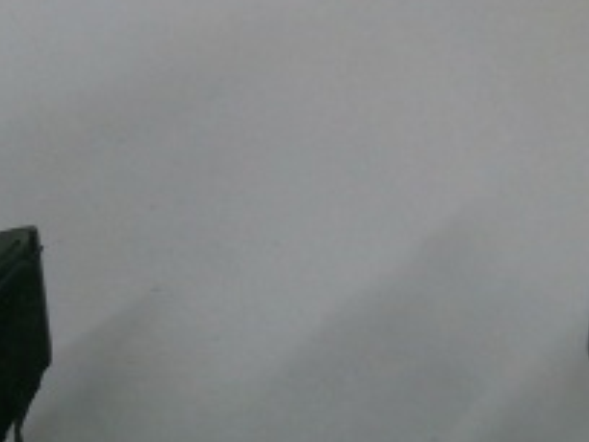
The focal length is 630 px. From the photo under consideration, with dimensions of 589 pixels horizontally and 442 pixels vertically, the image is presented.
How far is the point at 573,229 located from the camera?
0.136 m

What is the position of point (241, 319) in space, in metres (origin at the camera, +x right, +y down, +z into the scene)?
(-0.010, 0.019, 0.119)

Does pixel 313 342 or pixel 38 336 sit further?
pixel 313 342

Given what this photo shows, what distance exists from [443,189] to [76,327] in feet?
0.265

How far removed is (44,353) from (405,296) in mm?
68

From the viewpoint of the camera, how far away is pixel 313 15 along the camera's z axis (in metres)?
0.160

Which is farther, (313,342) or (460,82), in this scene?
(460,82)

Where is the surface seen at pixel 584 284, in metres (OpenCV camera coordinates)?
(0.058, 0.013, 0.130)

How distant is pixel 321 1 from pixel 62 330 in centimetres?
10.5

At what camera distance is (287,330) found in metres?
0.119

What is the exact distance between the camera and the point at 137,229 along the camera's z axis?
0.126 meters

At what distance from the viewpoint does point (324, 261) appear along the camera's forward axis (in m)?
0.126

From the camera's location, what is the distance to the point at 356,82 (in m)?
0.151

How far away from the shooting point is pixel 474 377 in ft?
0.387

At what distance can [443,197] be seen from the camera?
137 mm

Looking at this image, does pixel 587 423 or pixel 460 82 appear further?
pixel 460 82

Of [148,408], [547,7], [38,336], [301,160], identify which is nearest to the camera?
[38,336]

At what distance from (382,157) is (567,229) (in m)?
0.042

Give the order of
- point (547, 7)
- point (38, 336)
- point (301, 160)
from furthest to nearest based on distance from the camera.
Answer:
point (547, 7) > point (301, 160) > point (38, 336)

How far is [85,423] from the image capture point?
0.107m

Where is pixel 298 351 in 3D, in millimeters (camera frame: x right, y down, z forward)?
(1, 24, 117)

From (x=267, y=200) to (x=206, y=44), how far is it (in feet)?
0.153

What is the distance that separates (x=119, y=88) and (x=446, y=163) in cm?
7.6
